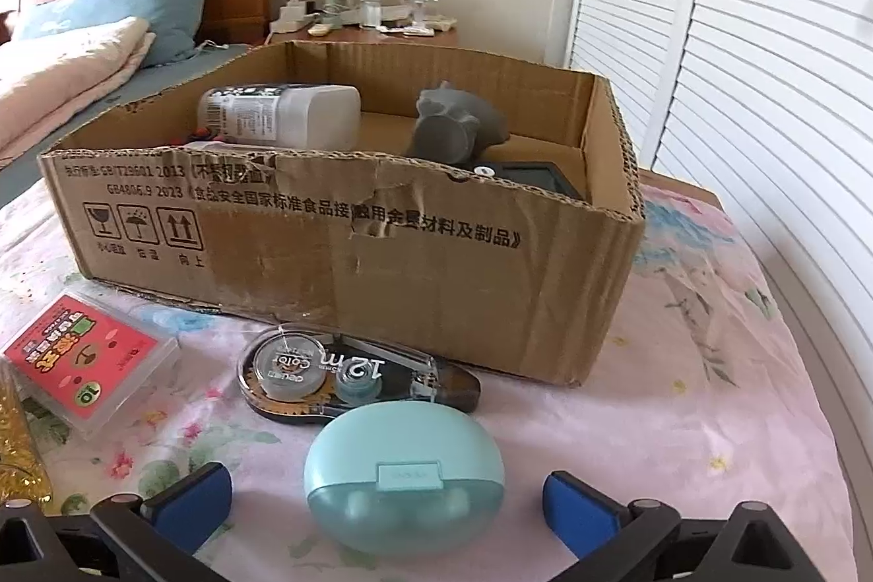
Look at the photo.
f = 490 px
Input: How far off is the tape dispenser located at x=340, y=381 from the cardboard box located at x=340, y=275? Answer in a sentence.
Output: It comes to 3.7 cm.
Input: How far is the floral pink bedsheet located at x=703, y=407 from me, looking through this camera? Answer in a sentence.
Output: That's 17.1 cm.
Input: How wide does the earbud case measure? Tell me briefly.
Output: 5.8 cm
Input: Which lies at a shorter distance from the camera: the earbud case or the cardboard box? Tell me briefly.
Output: The earbud case, I think.
